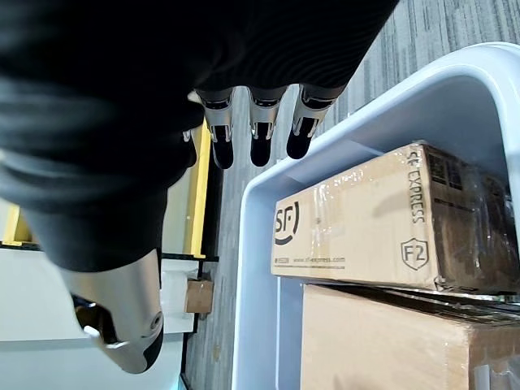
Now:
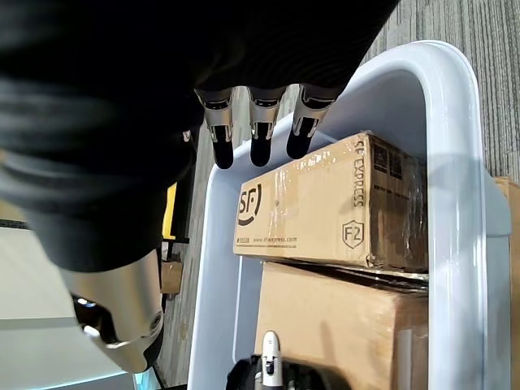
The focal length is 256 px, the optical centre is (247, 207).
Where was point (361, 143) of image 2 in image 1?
[414, 154]
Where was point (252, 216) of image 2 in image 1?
[290, 235]
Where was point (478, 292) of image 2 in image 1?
out of view
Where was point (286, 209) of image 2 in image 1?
[329, 227]
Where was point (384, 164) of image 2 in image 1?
[442, 175]
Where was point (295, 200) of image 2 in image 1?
[339, 217]
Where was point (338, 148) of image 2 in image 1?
[387, 160]
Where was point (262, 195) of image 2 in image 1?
[300, 213]
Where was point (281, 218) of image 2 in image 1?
[324, 236]
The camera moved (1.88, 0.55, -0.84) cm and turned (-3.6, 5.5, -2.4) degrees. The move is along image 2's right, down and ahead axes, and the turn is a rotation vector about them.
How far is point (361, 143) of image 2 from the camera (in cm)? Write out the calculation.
In image 1: (414, 154)
Lens distortion: small
Without the rotation = (414, 154) rotated by (3.6, -5.5, 2.4) degrees = (385, 147)
Disparity in x = 385 − 361 = 24 px
Pixels from centre = 385 − 247 = 138 px
Depth = (focal length × move right − pixels from centre × move ahead) / disparity = (256 × 1.88 − 138 × (-0.84)) / 24 = (481.28 − (-115.92)) / 24 = 597.2 / 24 = 24.9 cm
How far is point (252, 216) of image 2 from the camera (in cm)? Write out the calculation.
In image 1: (290, 235)
Lens distortion: small
Without the rotation = (290, 235) rotated by (3.6, -5.5, 2.4) degrees = (264, 220)
Disparity in x = 264 − 252 = 12 px
Pixels from centre = 264 − 247 = 17 px
Depth = (focal length × move right − pixels from centre × move ahead) / disparity = (256 × 1.88 − 17 × (-0.84)) / 12 = (481.28 − (-14.28)) / 12 = 495.56 / 12 = 41.3 cm
